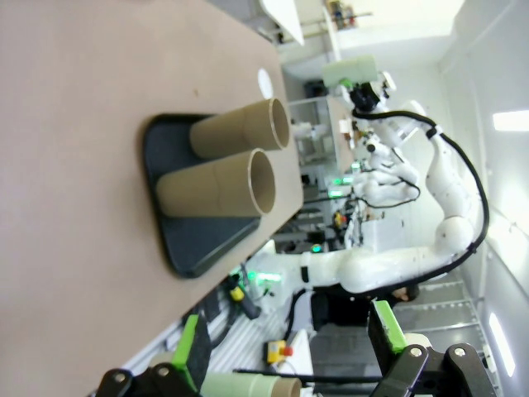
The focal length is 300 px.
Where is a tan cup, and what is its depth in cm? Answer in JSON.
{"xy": [256, 126], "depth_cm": 43.8}
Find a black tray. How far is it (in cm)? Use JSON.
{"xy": [195, 241], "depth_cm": 49.5}
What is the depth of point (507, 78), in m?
2.347
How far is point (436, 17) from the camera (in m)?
3.103
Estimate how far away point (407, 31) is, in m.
3.263
